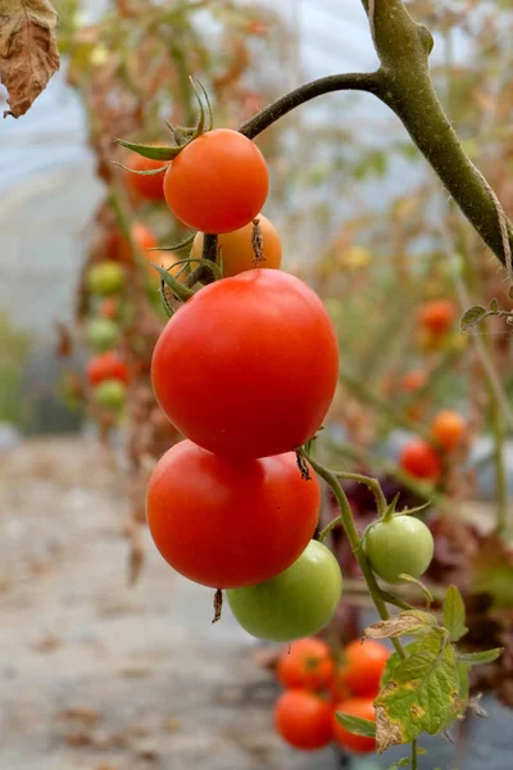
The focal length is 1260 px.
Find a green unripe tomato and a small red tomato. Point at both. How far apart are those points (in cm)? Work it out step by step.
Green unripe tomato: pixel (291, 598), depth ~ 43.4 cm
Small red tomato: pixel (230, 515), depth ~ 40.6 cm
Gap across the image ~ 3.8 cm
Depth gap = 43.4 - 40.6 = 2.8 cm
Distance = sqrt(gap across the image**2 + depth gap**2) = sqrt(3.8**2 + 2.8**2) = 4.7 cm
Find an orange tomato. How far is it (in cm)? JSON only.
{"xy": [217, 182], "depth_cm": 38.7}
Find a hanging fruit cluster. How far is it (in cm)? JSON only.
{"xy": [241, 395], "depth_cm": 38.0}
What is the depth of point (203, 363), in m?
0.382
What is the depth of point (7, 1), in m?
0.401
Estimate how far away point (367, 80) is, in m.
0.398
